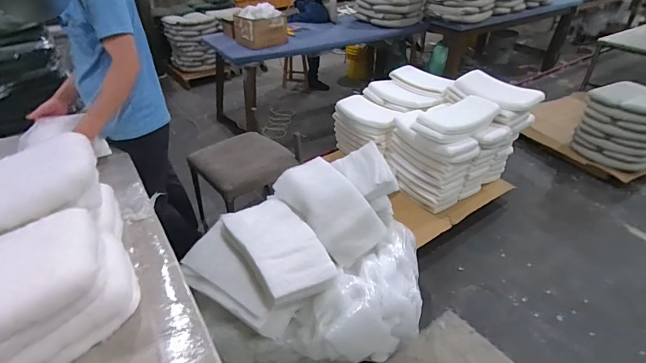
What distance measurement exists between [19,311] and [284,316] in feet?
2.76

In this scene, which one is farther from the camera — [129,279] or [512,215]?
[512,215]

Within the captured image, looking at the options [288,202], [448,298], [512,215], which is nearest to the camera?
[288,202]

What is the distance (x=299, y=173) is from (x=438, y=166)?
772 mm

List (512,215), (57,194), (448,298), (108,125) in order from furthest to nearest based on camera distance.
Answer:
(512,215), (448,298), (108,125), (57,194)

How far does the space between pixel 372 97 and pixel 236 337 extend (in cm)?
172.1

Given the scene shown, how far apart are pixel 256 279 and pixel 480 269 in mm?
1190

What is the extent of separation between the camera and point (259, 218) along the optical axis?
142.0 centimetres

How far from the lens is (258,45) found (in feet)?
8.05

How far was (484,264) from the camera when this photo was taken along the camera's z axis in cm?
186.8

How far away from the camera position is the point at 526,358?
1.50 m

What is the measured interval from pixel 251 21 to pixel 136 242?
1833 mm

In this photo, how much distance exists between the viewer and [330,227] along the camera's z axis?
1.42 metres

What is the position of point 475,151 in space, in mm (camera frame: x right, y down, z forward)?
(767, -152, 1841)

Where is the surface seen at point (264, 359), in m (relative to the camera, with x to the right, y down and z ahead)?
(-0.205, 0.627, 1.286)

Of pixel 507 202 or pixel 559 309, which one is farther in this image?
pixel 507 202

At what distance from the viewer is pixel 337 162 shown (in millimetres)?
1600

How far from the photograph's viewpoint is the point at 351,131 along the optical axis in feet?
7.67

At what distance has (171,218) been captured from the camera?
1473mm

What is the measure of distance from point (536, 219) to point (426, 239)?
677 mm

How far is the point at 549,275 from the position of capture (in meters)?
1.77

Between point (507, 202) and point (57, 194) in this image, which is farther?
point (507, 202)

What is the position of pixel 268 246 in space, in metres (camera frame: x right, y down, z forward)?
(-0.190, 0.229, 1.280)
